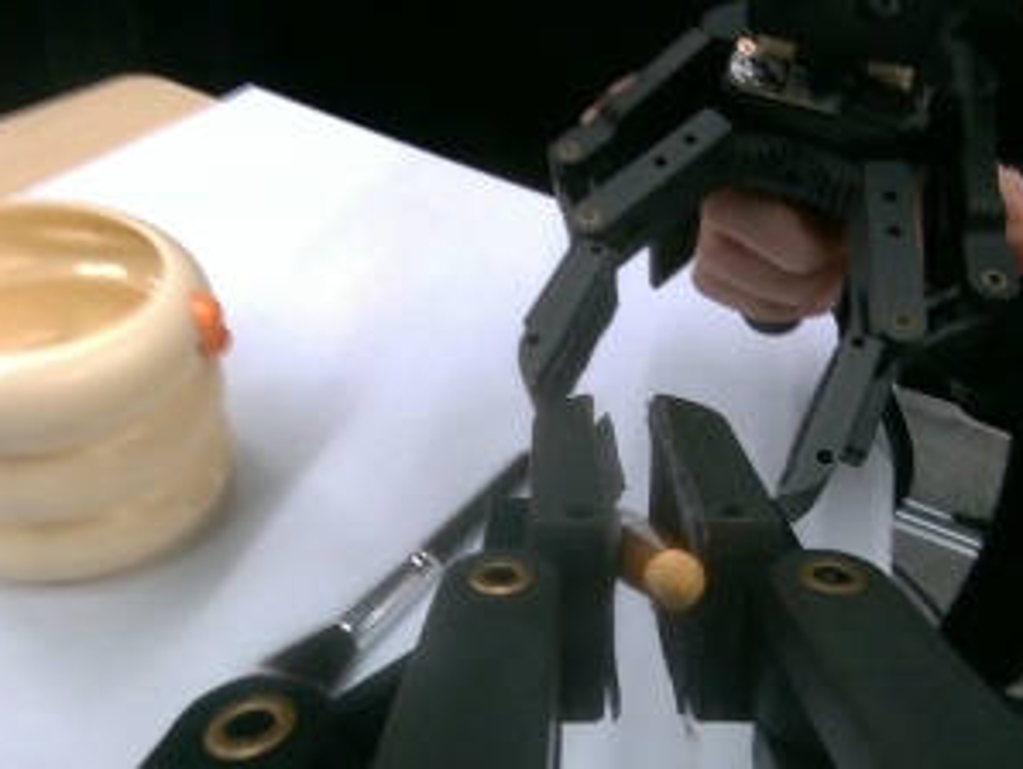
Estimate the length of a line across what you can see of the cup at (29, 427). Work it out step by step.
True span ≈ 12.5 cm
Edge pixels: (29, 204), (29, 578)
Apparent span = 578 − 204 = 374 px
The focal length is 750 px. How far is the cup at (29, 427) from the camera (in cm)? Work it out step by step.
Distance = focal length × true span ÷ apparent span = 750 × 12.5 ÷ 374 = 25.1 cm
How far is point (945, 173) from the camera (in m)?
0.173
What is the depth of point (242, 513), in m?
0.296
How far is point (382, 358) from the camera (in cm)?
37.6
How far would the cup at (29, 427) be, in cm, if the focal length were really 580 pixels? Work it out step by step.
Distance = focal length × true span ÷ apparent span = 580 × 12.5 ÷ 374 = 19.4 cm
